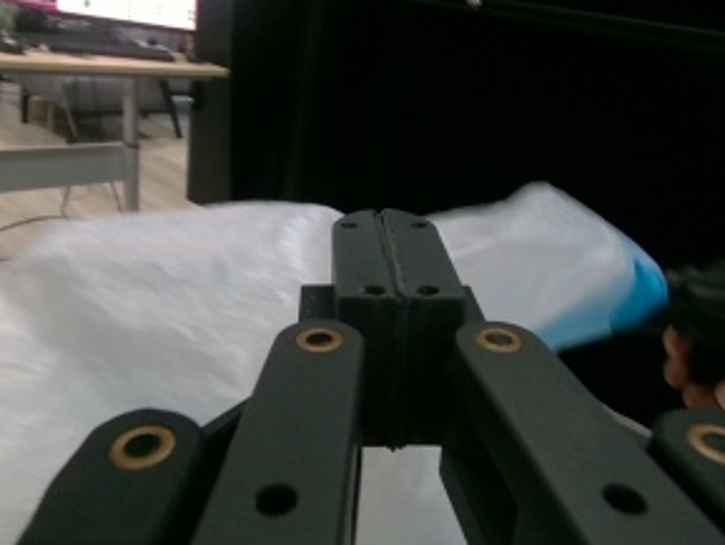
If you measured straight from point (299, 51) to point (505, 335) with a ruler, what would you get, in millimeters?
1628 millimeters or so.
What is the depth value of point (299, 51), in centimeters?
I'd estimate 156.1 centimeters.
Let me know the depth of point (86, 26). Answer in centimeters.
Close to 167.9 centimeters.
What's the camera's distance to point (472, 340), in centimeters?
Depth: 7.9 centimeters.
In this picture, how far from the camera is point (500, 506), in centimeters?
Approximately 7.2 centimeters.
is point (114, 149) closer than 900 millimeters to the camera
No.
